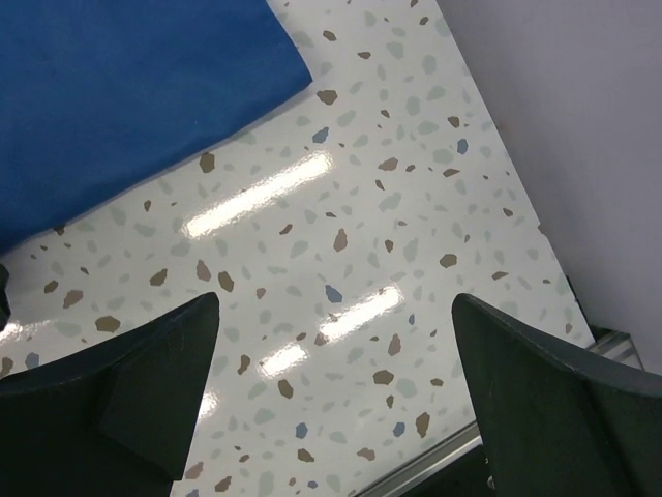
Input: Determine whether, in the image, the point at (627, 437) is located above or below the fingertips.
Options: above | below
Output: below
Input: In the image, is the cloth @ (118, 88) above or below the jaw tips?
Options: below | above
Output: above
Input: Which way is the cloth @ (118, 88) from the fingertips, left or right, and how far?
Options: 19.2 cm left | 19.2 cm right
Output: 19.2 cm left
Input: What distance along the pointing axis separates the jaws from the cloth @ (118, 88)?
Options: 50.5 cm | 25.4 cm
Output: 25.4 cm
